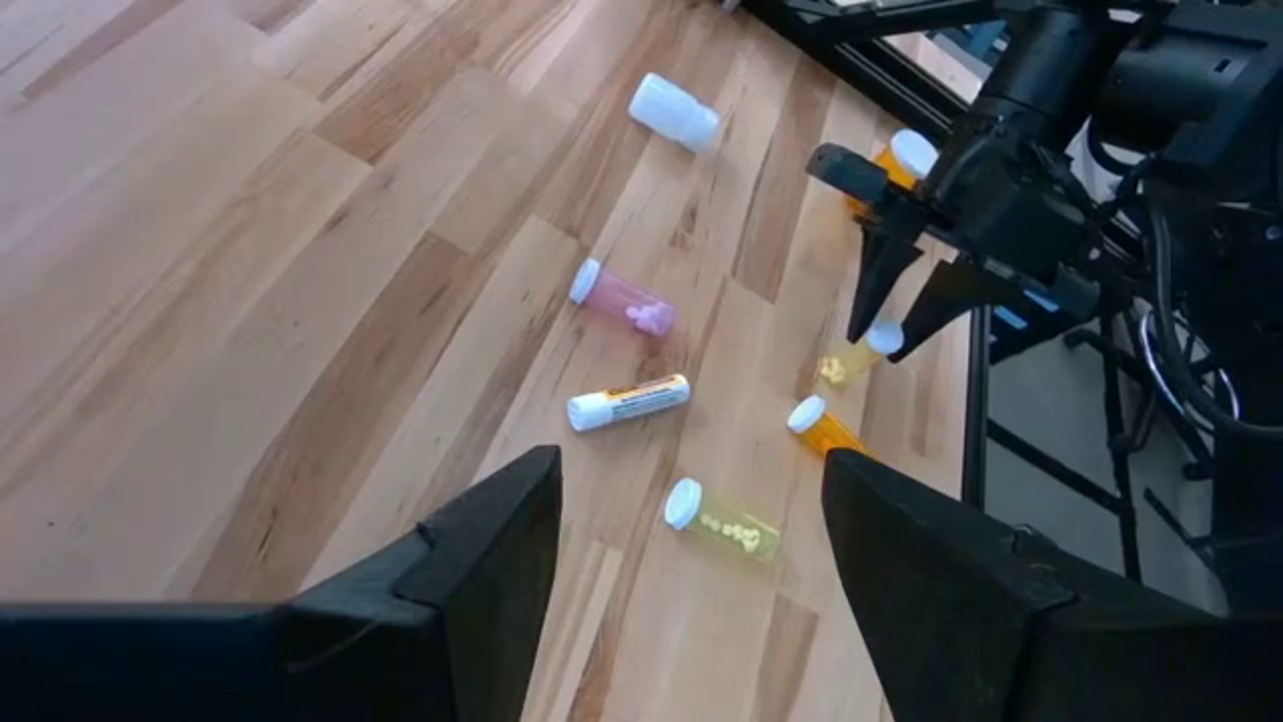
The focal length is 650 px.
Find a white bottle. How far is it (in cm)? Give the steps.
Location: (666, 109)
Edge pixels: (636, 90), (715, 138)
Size in the image = sqrt((715 - 636)^2 + (138 - 90)^2) = 92 px
Real size: about 6.6 cm
Depth = focal length * real size / size in the image = 650 * 6.6 / 92 = 46.6 cm
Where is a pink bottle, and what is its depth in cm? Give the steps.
Location: (604, 291)
Edge pixels: (575, 276), (670, 324)
Size in the image = sqrt((670 - 575)^2 + (324 - 276)^2) = 106 px
Real size: about 6.5 cm
Depth = focal length * real size / size in the image = 650 * 6.5 / 106 = 39.9 cm
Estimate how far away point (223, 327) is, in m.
0.302
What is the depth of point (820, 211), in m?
0.529
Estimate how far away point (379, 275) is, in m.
0.345
